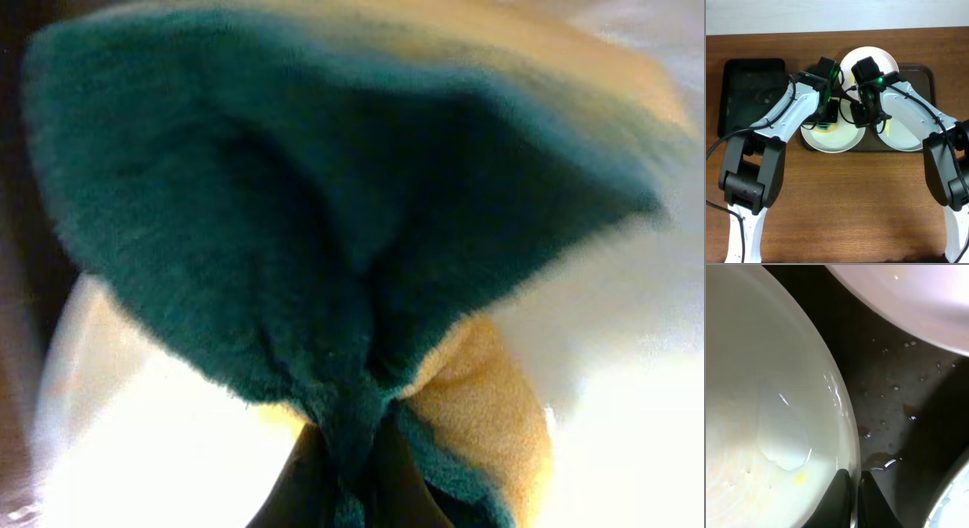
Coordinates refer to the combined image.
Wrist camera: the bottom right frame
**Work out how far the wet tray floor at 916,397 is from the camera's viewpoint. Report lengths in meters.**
0.100 m

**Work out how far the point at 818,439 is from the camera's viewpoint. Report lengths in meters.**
0.110 m

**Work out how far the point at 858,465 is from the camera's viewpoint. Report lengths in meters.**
0.108 m

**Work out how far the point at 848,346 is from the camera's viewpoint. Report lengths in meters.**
0.099 m

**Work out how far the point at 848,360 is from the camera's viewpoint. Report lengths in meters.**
0.100 m

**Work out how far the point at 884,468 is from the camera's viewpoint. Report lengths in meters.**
0.111 m

